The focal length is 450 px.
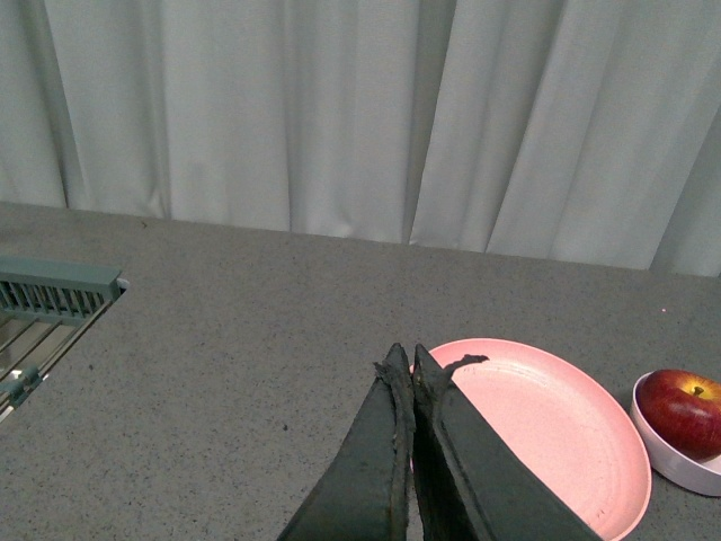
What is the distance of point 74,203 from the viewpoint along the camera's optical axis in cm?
80.9

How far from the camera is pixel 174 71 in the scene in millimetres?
646

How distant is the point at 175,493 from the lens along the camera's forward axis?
1.223ft

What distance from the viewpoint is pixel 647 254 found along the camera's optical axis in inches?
28.60

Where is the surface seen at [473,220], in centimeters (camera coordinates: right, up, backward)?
(18.3, 9.1, -72.3)

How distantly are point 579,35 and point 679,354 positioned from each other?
0.42 meters

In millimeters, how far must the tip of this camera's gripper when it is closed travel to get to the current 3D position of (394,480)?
41

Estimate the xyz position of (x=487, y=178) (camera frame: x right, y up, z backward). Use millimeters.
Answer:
(194, 150, -684)

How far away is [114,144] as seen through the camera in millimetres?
725

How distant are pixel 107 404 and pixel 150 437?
0.07 m

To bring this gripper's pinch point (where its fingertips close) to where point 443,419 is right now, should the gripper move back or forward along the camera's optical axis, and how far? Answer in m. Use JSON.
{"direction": "back", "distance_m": 0.027}

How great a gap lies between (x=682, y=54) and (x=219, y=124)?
0.64 metres

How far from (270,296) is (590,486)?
0.42 m

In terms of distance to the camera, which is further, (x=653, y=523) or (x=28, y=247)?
(x=28, y=247)

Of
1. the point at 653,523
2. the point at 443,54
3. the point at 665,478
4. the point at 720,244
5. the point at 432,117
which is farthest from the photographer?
the point at 720,244

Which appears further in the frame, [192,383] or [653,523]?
[192,383]

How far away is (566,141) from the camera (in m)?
0.62

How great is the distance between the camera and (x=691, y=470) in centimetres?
38.5

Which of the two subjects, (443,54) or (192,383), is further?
(443,54)

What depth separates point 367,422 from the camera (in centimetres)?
7.4

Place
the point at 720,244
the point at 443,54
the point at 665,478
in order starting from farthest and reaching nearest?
the point at 720,244 > the point at 443,54 > the point at 665,478

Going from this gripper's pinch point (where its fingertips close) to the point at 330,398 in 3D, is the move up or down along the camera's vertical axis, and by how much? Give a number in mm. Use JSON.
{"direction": "down", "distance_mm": 107}

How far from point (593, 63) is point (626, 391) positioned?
40.7 cm

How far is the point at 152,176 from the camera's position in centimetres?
77.3

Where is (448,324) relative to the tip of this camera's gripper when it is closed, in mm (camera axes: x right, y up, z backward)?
(105, -42, -481)

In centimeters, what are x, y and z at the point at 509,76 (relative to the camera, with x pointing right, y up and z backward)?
(20.2, 27.2, -60.3)

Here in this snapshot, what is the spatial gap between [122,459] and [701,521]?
0.51 m
